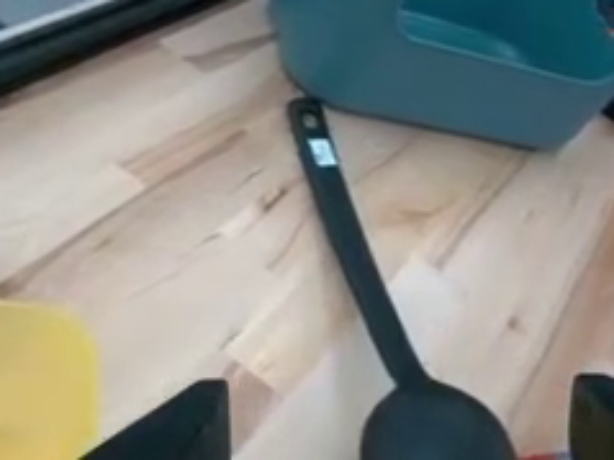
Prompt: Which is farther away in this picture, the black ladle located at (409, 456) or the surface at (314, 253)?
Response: surface at (314, 253)

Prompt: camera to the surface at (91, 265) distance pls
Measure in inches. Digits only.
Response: 16

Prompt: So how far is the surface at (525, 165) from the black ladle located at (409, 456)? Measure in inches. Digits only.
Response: 13

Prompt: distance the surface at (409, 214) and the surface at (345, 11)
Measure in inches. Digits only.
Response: 5

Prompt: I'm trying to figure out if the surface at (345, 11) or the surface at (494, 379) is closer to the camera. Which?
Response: surface at (494, 379)

